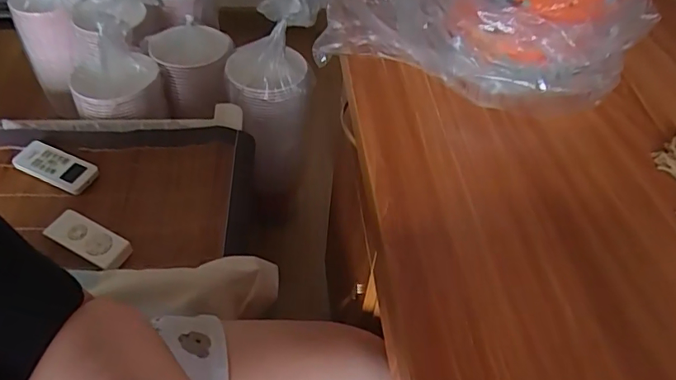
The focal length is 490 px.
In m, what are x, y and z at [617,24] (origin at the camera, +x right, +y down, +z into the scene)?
(0.220, -0.131, 0.393)

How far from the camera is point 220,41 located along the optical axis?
0.950m

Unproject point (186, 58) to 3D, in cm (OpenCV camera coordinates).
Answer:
(-29.8, -25.8, 93.4)

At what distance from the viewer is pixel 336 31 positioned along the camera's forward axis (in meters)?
0.464

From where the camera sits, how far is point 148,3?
1025 mm

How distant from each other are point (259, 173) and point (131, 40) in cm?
37.1

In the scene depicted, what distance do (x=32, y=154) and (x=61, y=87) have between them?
0.409 metres

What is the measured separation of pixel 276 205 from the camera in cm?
111.2

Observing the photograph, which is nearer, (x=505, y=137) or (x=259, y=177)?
(x=505, y=137)

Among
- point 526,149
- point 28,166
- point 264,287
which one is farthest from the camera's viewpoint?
point 28,166

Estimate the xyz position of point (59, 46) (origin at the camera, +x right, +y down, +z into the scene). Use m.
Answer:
(-0.593, -0.305, 1.001)

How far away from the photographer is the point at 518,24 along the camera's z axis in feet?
1.216

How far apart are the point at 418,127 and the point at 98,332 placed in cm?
27.2

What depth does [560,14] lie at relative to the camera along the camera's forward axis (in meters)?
0.376

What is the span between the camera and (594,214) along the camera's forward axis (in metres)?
0.341

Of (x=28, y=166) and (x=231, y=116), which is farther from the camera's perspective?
(x=231, y=116)

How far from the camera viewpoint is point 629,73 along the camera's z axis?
1.412 ft

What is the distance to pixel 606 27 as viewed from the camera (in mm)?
390

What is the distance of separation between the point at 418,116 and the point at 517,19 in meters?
0.102

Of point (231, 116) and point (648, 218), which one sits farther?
point (231, 116)

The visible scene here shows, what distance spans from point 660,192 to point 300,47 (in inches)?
26.50

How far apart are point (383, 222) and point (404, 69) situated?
6.62 inches

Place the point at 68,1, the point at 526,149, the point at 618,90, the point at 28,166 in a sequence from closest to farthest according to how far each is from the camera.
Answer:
the point at 526,149 → the point at 618,90 → the point at 28,166 → the point at 68,1
